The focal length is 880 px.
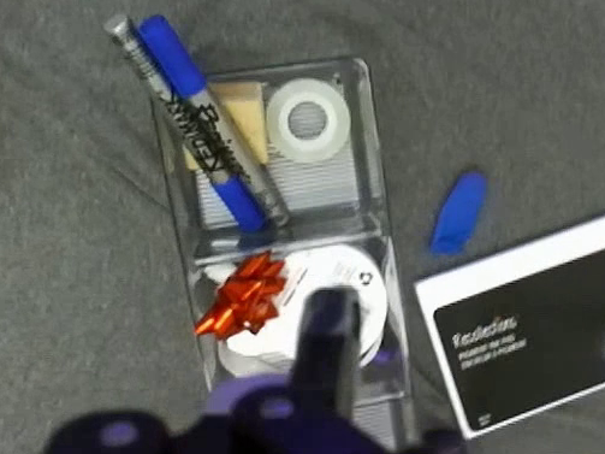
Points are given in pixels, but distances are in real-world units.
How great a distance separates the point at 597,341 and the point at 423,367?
0.13 meters

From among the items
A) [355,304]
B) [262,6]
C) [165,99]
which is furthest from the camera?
[262,6]

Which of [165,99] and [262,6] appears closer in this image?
[165,99]

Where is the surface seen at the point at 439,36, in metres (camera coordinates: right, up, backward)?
(0.090, 0.124, -0.569)

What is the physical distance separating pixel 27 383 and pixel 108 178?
0.480 ft

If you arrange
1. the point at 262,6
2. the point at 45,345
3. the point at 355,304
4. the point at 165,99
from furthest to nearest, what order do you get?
the point at 45,345, the point at 262,6, the point at 165,99, the point at 355,304

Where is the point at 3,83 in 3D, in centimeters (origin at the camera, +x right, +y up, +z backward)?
(-17.6, 8.6, -56.4)

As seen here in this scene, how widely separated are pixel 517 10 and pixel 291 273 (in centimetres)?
22.7

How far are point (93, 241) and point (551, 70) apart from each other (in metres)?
0.32

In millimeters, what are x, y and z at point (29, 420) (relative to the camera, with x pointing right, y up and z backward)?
(-176, -127, -613)

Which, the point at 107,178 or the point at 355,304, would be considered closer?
the point at 355,304

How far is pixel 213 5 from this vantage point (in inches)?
21.98

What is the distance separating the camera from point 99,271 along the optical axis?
1.945 feet

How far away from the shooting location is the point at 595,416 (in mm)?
638

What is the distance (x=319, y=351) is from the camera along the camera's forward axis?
0.13 meters

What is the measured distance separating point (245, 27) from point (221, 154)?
87 mm

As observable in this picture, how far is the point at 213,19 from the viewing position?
560 mm

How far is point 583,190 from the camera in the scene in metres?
0.60

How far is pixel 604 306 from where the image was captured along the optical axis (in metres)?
0.62

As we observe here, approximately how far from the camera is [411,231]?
0.60 m

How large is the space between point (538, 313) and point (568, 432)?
3.94 inches

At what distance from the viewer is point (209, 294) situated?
1.951 ft

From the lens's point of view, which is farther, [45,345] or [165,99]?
[45,345]
